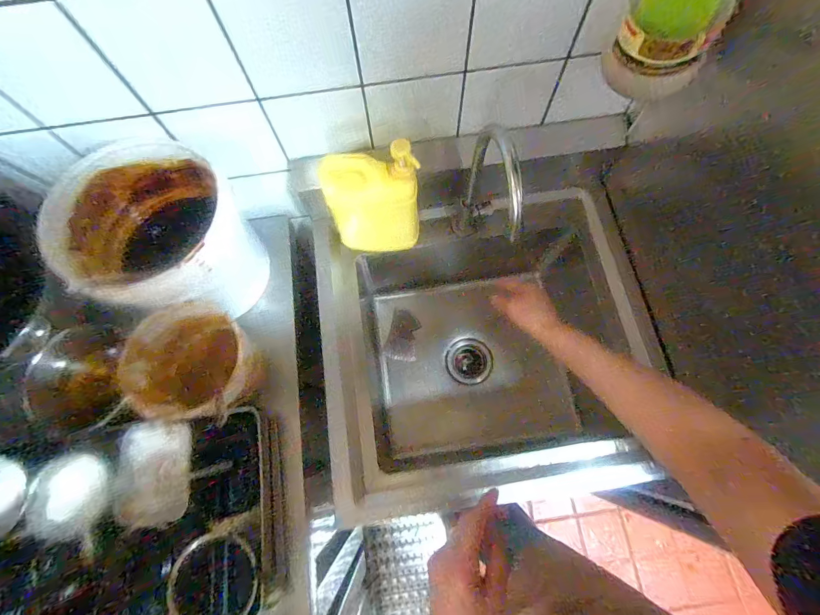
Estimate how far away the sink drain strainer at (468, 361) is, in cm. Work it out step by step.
Opposite edges: (445, 361), (492, 361)
Actual span ≈ 11.7 cm
Span in the image = 492 - 445 = 47 px
Focal length ≈ 370 px
Distance from the camera = focal length × actual span / span in the image = 370 × 11.7 / 47 = 92.1 cm
